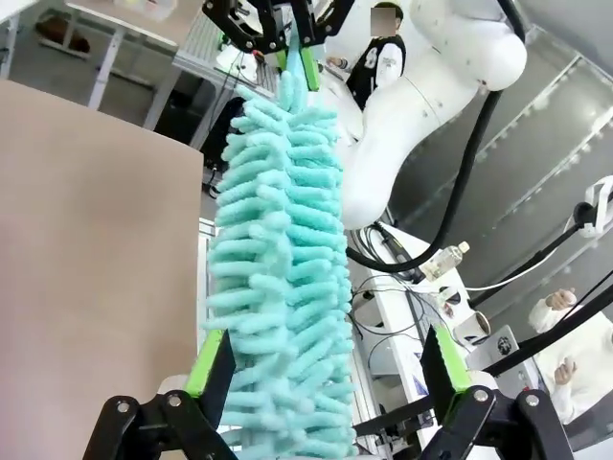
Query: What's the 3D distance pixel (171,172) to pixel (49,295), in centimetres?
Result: 41.7 cm
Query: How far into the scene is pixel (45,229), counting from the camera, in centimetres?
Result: 42.7 cm
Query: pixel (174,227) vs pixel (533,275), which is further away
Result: pixel (533,275)
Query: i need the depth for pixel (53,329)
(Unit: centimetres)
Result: 35.3 cm
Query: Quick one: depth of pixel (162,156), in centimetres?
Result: 72.7 cm
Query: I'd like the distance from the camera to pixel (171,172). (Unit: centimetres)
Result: 71.6 cm
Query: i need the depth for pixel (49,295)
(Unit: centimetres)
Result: 37.5 cm
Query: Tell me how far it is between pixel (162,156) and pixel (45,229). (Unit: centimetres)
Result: 35.8 cm
